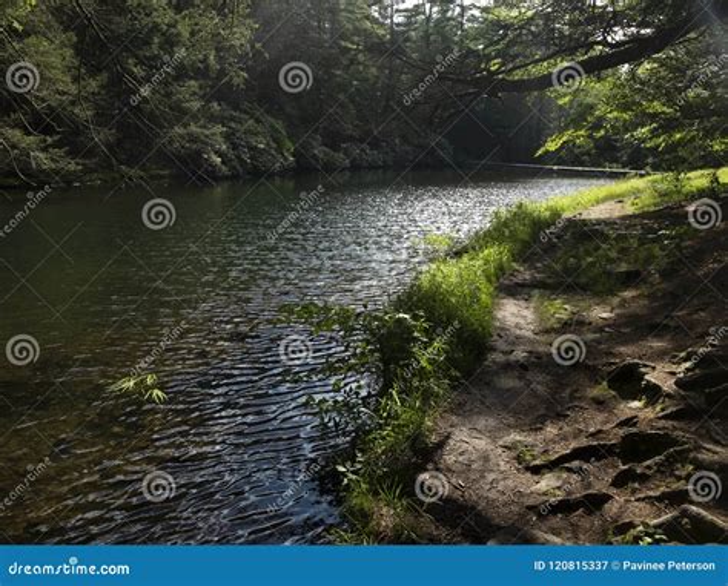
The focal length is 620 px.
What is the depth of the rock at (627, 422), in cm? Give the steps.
Endpoints: (612, 426), (639, 420)
True size: about 33.9 cm
Apparent size = sqrt((639 - 612)^2 + (426 - 420)^2) = 28 px
Distance = focal length * true size / apparent size = 620 * 33.9 / 28 = 750.6 cm
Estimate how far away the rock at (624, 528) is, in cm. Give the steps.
Endpoints: (611, 529), (640, 526)
True size: about 26.6 cm
Apparent size = sqrt((640 - 611)^2 + (529 - 526)^2) = 29 px
Distance = focal length * true size / apparent size = 620 * 26.6 / 29 = 568.7 cm
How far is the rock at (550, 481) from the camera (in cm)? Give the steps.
Endpoints: (530, 488), (566, 476)
True size: about 39.9 cm
Apparent size = sqrt((566 - 530)^2 + (488 - 476)^2) = 38 px
Distance = focal length * true size / apparent size = 620 * 39.9 / 38 = 651.0 cm
